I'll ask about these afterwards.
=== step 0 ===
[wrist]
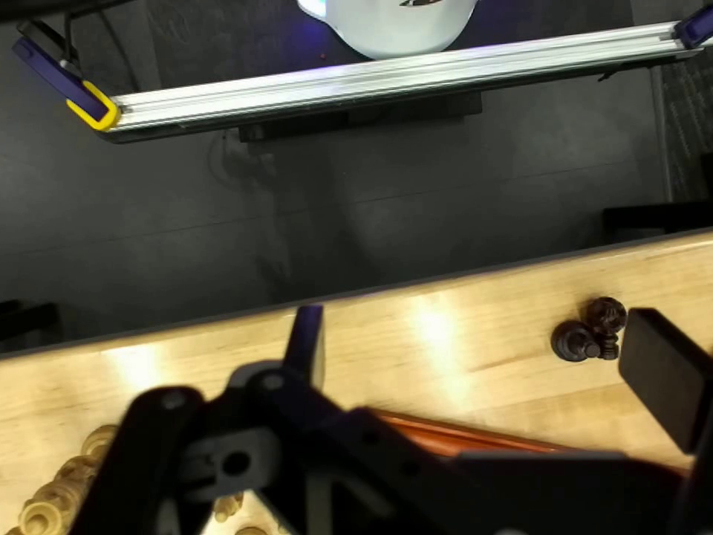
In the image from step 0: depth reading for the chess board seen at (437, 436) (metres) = 0.4
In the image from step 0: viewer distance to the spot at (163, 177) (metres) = 1.4
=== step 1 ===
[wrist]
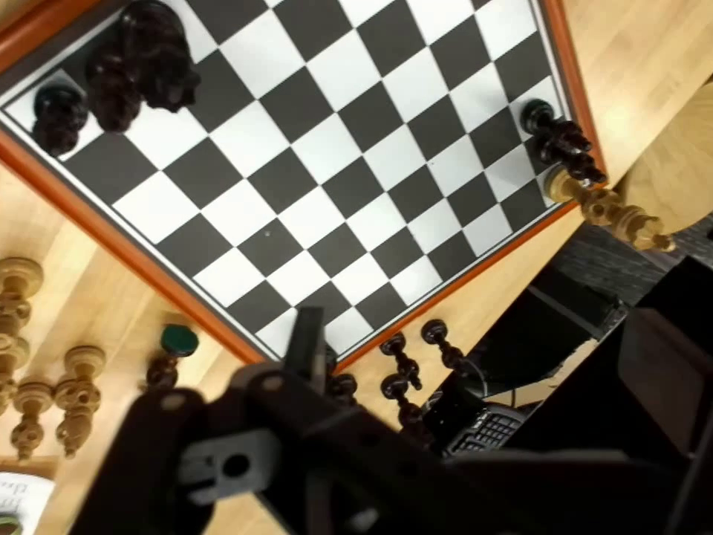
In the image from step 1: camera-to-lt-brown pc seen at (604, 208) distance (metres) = 0.4
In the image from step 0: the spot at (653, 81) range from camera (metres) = 1.4
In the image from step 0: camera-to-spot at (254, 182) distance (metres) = 1.4
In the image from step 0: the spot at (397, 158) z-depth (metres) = 1.4
